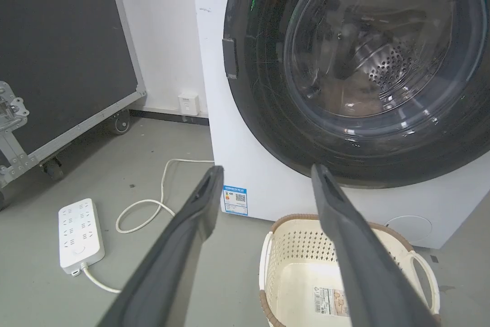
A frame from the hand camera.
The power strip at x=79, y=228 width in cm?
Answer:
around 11.1cm
